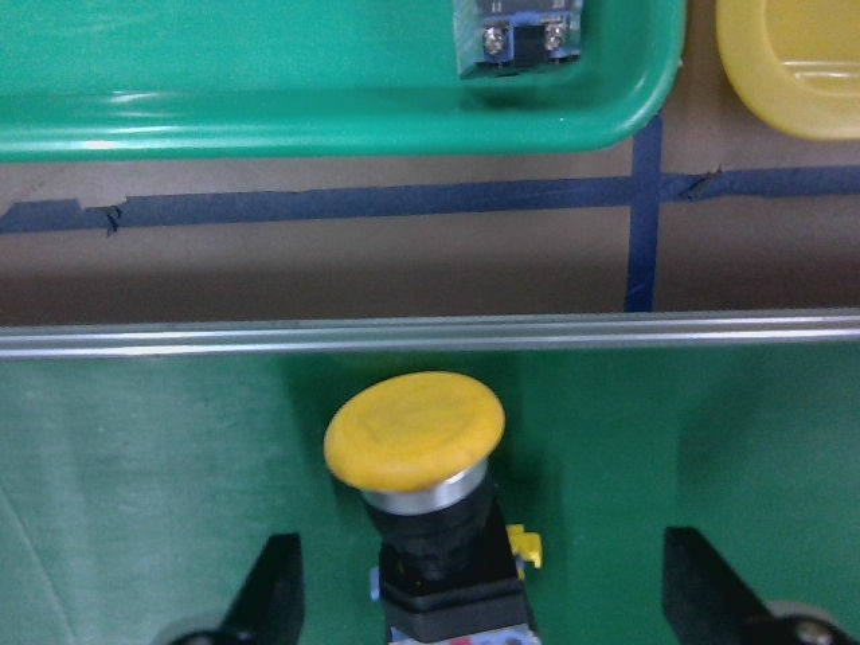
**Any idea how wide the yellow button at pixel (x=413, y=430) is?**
About 4.1 centimeters across.

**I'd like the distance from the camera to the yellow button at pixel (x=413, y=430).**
About 14.0 centimeters from the camera.

